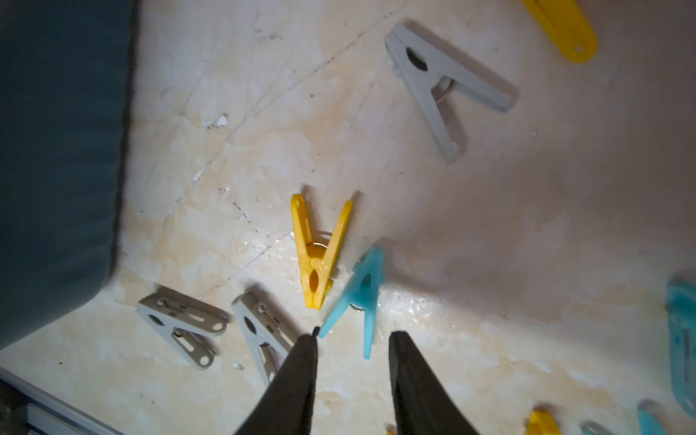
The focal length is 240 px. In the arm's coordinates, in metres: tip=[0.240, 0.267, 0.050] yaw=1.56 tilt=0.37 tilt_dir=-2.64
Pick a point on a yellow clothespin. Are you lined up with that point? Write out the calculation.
Yellow clothespin: at (317, 256)
Going straight down, the gripper lands at: (370, 315)
Offset right in the image: about -0.026 m
Offset up in the image: about 0.027 m
Image right, in the arm's axes = (cos(yaw), sin(yaw)) = (cos(1.56), sin(1.56)) = (0.011, 1.000)
Image up, in the arm's axes = (-sin(yaw), cos(yaw)) = (-1.000, 0.011)
Move = offset right * image right + offset up * image up = -0.026 * (0.011, 1.000) + 0.027 * (-1.000, 0.011) = (-0.027, -0.026) m
Goal = tip + move = (0.240, 0.267) + (-0.027, -0.026) = (0.213, 0.241) m
Length of the move = sqrt((-0.027)^2 + (-0.026)^2) = 0.037 m
Lined up (within 0.02 m)? 0.037 >= 0.02, so no
